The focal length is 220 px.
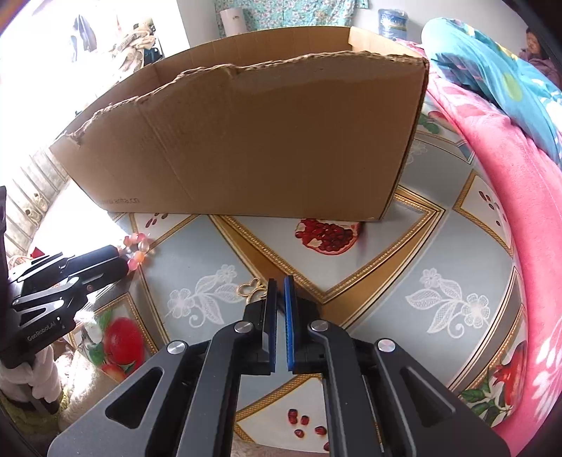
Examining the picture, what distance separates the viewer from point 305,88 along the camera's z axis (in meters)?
0.074

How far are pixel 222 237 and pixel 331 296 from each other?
0.089 m

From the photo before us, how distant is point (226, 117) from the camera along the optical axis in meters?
0.091

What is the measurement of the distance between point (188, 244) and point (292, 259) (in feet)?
0.269

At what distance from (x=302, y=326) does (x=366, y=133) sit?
3.59 inches

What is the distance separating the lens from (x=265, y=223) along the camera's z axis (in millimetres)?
160

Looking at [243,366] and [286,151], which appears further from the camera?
[286,151]

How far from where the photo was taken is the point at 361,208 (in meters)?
0.136

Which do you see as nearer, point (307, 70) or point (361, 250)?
point (307, 70)

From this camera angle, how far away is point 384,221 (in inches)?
5.71

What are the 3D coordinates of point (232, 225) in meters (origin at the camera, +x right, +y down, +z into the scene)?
(-0.036, -0.005, 0.163)

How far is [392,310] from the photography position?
11.0cm

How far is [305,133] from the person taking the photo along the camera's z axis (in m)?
0.094

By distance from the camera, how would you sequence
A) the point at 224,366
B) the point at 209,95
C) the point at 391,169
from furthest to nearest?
the point at 391,169 > the point at 209,95 > the point at 224,366

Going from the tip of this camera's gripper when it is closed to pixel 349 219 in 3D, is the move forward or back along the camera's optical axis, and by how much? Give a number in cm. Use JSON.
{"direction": "forward", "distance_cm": 2.0}

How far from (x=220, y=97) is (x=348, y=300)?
129 millimetres

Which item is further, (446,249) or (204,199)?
(204,199)

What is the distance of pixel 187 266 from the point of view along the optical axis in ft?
0.490

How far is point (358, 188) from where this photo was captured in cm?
12.1

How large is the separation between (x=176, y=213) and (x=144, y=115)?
10.3 centimetres

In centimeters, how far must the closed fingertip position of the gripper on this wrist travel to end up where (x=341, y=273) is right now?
4.0

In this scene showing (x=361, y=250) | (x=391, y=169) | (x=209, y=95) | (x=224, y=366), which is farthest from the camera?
(x=361, y=250)

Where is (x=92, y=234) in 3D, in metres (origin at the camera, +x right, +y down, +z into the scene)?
(-0.223, 0.002, 0.188)

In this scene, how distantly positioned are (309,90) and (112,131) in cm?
12.2

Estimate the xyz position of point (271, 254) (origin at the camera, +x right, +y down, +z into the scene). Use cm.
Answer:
(-0.5, 1.5, 14.6)

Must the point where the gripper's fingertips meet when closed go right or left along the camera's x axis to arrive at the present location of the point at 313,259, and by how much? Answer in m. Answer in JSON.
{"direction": "right", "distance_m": 0.022}

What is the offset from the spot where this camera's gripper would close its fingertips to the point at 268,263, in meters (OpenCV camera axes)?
(-0.007, -0.016, 0.013)
